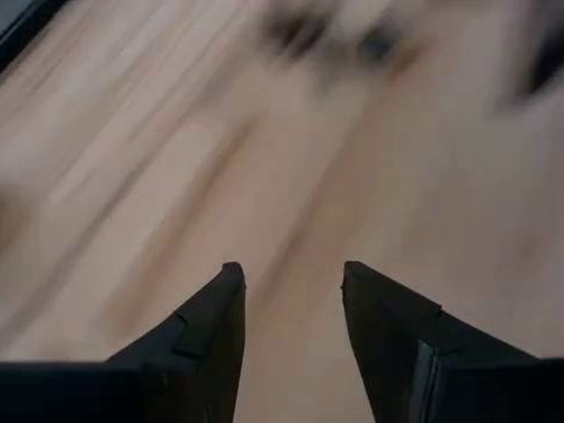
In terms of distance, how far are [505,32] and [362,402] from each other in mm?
291

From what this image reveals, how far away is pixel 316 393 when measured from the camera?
218 mm

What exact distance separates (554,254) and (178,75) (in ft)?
1.046

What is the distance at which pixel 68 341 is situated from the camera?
253mm

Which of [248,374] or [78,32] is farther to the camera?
[78,32]

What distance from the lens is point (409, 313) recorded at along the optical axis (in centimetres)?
7.4

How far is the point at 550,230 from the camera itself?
0.238 metres

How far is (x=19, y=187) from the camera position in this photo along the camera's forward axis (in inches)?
12.72

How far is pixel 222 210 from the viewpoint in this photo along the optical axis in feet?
0.916

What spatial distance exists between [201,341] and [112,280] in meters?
0.236

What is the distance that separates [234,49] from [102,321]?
0.848 ft

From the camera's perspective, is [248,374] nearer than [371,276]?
No

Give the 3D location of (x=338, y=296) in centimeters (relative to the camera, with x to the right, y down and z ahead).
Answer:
(3.5, 5.3, 24.0)

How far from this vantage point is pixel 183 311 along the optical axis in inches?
2.90

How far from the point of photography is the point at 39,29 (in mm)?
419

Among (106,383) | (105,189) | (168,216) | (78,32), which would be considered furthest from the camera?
(78,32)

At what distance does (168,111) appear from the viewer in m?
0.331

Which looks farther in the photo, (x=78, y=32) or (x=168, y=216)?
(x=78, y=32)

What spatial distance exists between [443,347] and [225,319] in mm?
38

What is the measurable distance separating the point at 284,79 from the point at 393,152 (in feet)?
0.372

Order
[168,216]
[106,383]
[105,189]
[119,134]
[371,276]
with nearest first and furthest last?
1. [106,383]
2. [371,276]
3. [168,216]
4. [105,189]
5. [119,134]

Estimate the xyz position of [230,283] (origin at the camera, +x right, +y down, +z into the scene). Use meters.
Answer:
(-0.012, 0.017, 0.089)

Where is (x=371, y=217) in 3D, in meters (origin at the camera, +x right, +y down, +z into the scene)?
(0.059, 0.004, 0.259)
